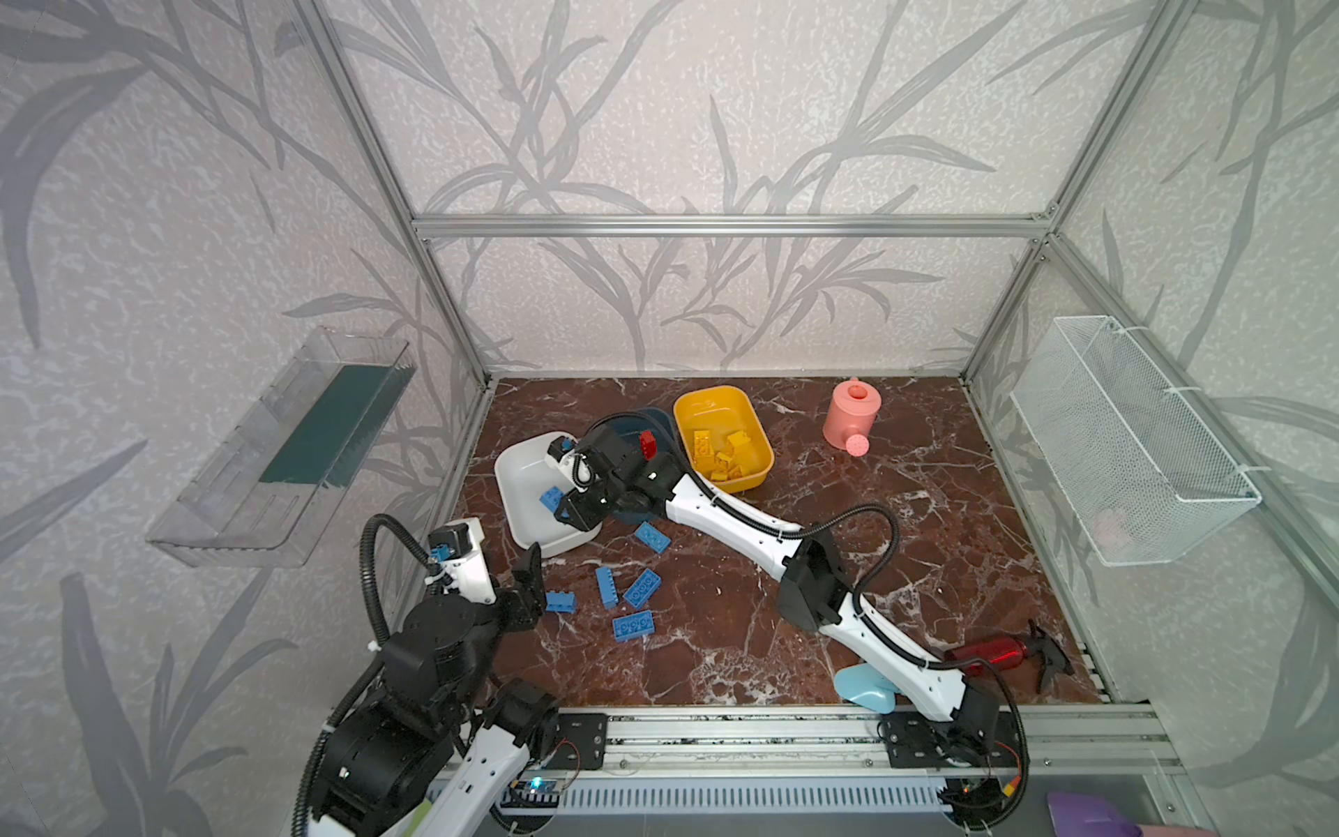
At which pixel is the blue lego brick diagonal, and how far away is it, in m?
(646, 584), 0.886 m
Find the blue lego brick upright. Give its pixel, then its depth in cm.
(604, 573), 89.4 cm
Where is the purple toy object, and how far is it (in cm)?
(1095, 814), 68.7 cm
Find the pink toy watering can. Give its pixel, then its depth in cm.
(855, 403), 102.2 cm
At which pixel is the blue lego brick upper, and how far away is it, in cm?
(655, 537), 95.9 cm
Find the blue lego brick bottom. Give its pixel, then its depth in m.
(635, 625), 0.845 m
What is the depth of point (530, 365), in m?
1.25
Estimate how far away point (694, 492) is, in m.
0.68
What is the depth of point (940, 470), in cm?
106.2
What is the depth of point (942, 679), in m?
0.66
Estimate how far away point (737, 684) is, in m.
0.80
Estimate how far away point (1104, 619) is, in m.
0.87
